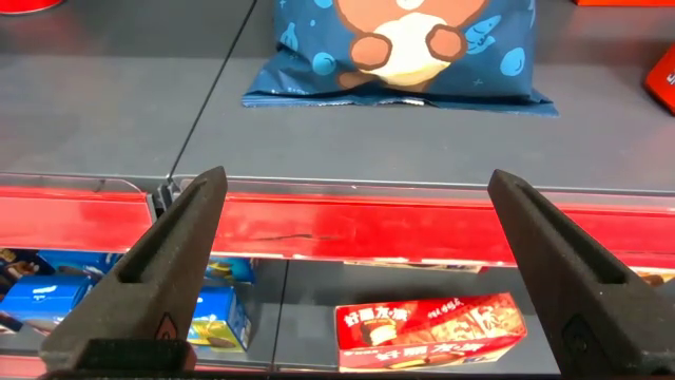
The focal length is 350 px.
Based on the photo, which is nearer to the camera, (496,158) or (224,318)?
(496,158)

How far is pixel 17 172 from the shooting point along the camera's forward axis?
0.677ft

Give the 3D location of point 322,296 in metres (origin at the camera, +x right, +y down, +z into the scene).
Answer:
(-0.023, 0.179, 0.576)

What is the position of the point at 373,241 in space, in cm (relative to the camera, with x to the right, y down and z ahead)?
(2.3, 3.1, 20.5)

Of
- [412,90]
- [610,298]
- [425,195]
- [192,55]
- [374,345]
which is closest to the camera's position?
[610,298]

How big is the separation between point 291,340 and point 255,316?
0.071 metres

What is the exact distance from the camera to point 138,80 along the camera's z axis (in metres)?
0.271

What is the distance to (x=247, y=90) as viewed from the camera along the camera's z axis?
0.855 feet

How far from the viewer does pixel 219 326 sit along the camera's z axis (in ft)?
1.479

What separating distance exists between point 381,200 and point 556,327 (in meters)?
0.116

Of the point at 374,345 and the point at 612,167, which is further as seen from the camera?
the point at 374,345

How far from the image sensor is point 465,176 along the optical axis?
20.1cm

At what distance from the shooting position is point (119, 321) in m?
0.066

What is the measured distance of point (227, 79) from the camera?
0.885 feet

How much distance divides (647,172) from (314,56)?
0.695 ft

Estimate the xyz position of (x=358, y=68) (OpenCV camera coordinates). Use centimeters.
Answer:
(1.4, -7.5, 21.4)

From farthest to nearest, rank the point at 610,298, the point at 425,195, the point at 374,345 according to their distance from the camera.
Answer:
the point at 374,345 > the point at 425,195 > the point at 610,298

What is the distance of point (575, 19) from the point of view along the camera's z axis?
33.3cm

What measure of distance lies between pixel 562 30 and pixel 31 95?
452mm

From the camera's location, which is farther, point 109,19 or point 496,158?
point 109,19

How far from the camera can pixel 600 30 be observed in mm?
319

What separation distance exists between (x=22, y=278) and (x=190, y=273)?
56.1 centimetres

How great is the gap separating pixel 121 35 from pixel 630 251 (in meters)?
0.429
